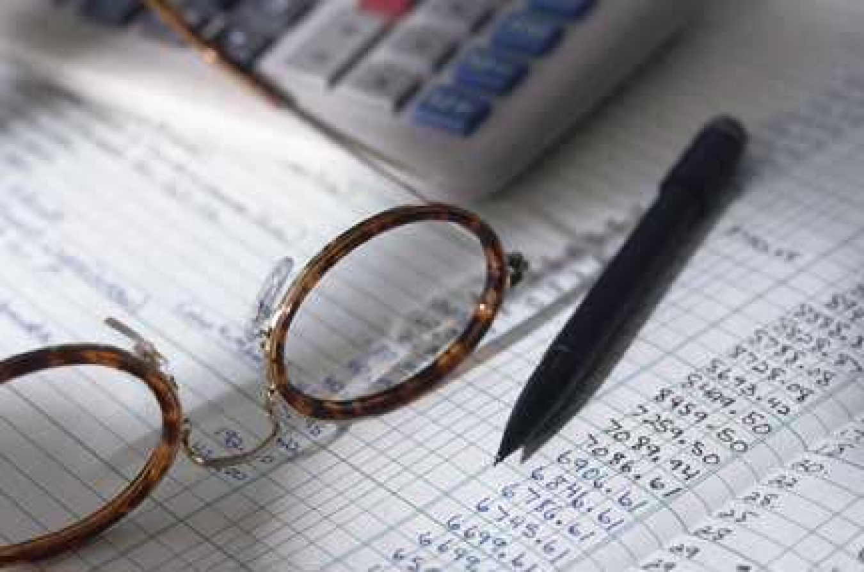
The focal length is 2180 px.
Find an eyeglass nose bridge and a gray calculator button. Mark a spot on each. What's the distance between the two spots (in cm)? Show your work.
Eyeglass nose bridge: at (240, 455), depth ≈ 37.9 cm
Gray calculator button: at (335, 46), depth ≈ 46.3 cm
Offset in the image plane ≈ 8.1 cm
Depth offset = 46.3 - 37.9 = 8.4 cm
Distance = √(offset in the image plane² + depth offset²) = √(8.1² + 8.4²) = 11.7 cm
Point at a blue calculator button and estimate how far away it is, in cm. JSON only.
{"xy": [452, 110], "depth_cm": 44.0}
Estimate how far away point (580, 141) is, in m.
0.457
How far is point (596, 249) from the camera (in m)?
0.423
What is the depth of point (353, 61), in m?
0.460
